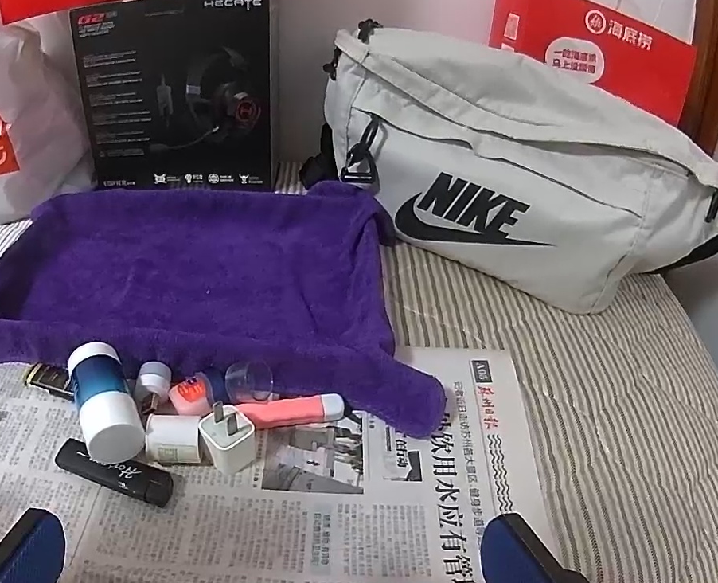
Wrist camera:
I'm checking: pixel x=110, y=577 further than 330 mm from the camera? (Y/N) N
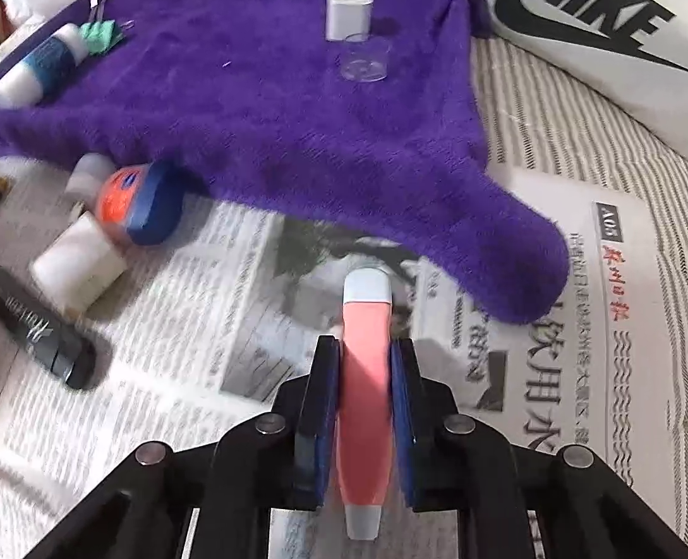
I'm checking: pixel x=90, y=158 further than 300 mm from the camera? (Y/N) N
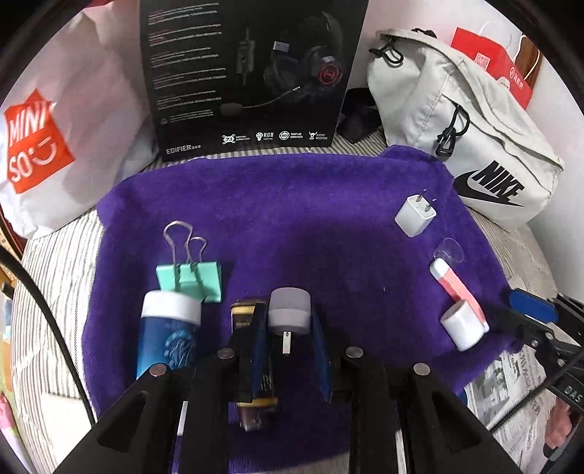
I'm checking: pixel x=327, y=83 further than 90 mm from the camera? (Y/N) Y
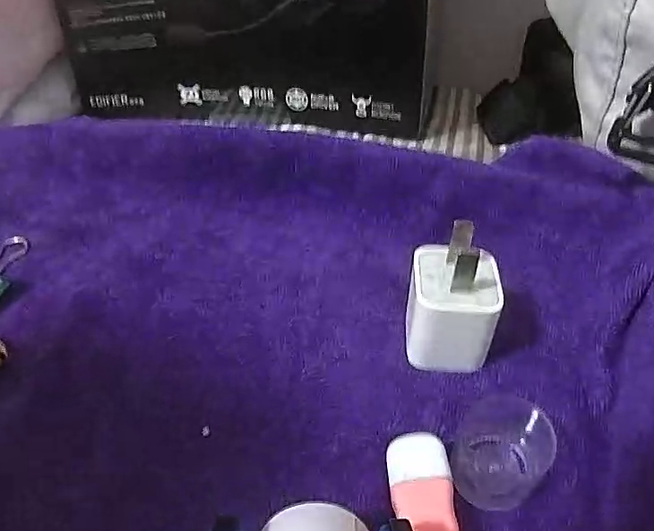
I'm checking: pixel x=320, y=77 further than 200 mm from the camera? (Y/N) Y
